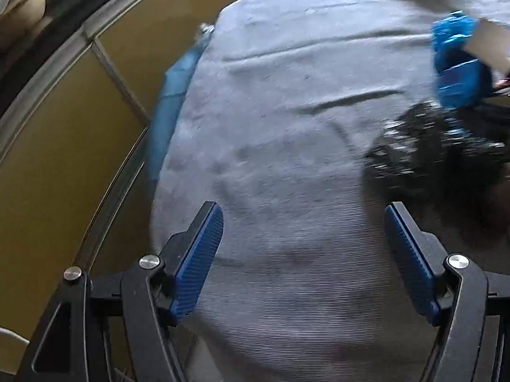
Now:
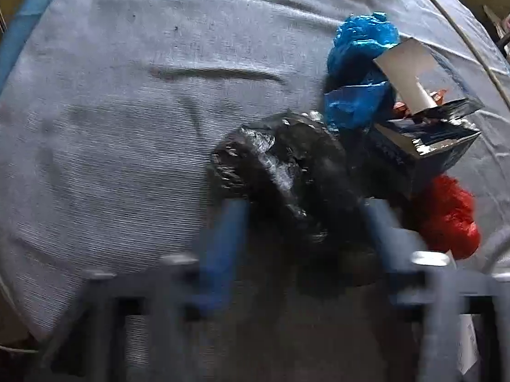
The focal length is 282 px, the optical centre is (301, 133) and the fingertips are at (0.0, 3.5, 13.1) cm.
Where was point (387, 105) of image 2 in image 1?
[486, 80]
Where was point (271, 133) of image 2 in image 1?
[405, 126]
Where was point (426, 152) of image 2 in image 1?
out of view
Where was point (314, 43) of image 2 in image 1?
[417, 57]
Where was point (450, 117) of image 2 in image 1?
out of view
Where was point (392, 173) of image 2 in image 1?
[508, 132]
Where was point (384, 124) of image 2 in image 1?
[489, 96]
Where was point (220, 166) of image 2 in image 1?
[373, 164]
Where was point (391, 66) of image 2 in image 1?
[479, 48]
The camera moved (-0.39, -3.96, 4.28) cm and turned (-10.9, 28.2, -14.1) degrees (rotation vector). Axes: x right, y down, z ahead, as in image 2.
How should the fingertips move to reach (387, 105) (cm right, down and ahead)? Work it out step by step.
In image 1: (486, 80)
Lens distortion: too large to triangulate
Estimated depth: about 19.1 cm
Right of the camera: about 6.0 cm
Down from the camera: about -2.0 cm
From the fingertips = (right, down, depth) - fingertips = (6.0, -2.0, 19.1) - (0.0, 3.5, 13.1) = (6.0, -5.5, 6.0) cm
Would the fingertips close on that exact spot? no
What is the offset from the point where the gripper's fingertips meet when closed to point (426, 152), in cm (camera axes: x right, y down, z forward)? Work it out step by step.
In image 1: out of view, so can't triangulate
Estimated depth: about 16.4 cm
Right of the camera: about 7.8 cm
Down from the camera: about 1.2 cm
From the fingertips = (right, down, depth) - fingertips = (7.8, 1.2, 16.4) - (0.0, 3.5, 13.1) = (7.8, -2.3, 3.3) cm
Would the fingertips close on that exact spot? no
